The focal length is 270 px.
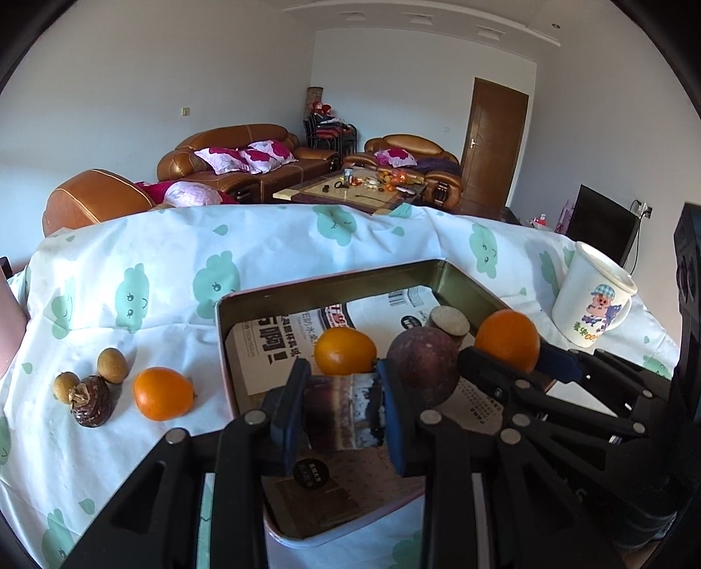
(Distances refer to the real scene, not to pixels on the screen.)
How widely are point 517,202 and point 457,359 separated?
14.169 ft

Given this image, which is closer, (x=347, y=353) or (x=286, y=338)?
(x=347, y=353)

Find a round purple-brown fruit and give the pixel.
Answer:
(423, 366)

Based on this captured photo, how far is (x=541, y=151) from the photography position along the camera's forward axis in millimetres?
2391

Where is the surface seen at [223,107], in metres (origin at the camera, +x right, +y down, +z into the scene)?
(-1.330, -2.154, 2.207)

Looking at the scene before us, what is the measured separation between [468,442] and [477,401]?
0.12m

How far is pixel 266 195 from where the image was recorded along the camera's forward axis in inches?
83.75

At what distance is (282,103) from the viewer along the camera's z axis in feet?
10.04

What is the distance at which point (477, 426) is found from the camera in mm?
147

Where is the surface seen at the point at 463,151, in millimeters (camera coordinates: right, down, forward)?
(1874, -2295, 3383)

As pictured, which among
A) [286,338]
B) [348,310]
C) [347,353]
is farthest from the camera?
[348,310]

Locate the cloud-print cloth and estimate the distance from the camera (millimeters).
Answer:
(175,272), 208 millimeters

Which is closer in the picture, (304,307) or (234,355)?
(234,355)

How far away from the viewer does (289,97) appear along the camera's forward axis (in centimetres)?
312.7

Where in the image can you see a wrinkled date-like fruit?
[93,406]

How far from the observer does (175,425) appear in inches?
5.09

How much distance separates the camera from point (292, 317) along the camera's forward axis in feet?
0.67

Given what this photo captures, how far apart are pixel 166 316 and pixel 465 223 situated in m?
0.32

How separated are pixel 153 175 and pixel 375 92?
133.27 inches

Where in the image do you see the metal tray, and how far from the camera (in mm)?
[333,285], 201 mm

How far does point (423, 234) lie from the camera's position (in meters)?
0.26
